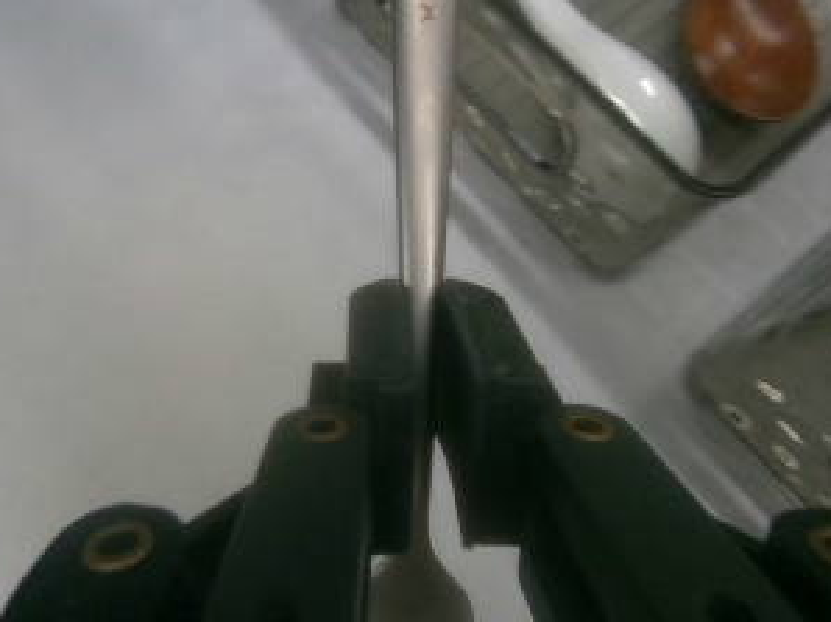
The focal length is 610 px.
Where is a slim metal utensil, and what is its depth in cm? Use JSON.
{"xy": [419, 592], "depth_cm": 9.0}
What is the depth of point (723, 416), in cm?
18.3
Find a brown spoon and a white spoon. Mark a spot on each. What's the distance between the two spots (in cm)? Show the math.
Brown spoon: pixel (748, 26), depth ~ 19.5 cm
White spoon: pixel (639, 90), depth ~ 19.4 cm
Offset in the image plane ~ 4.2 cm
Depth offset = 19.5 - 19.4 = 0.1 cm
Straight-line distance = sqrt(offset in the image plane**2 + depth offset**2) = sqrt(4.2**2 + 0.1**2) = 4.2 cm
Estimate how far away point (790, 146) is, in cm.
19.4
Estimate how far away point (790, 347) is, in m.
0.138
